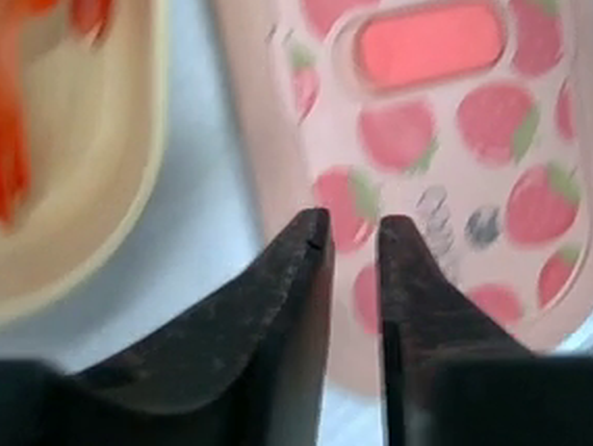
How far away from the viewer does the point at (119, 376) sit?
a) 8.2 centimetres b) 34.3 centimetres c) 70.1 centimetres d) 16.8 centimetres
a) 8.2 centimetres
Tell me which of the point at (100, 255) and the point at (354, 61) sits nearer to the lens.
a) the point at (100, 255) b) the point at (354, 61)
a) the point at (100, 255)
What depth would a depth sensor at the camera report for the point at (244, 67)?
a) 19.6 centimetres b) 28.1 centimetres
a) 19.6 centimetres
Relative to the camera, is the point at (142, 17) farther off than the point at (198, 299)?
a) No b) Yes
b) Yes
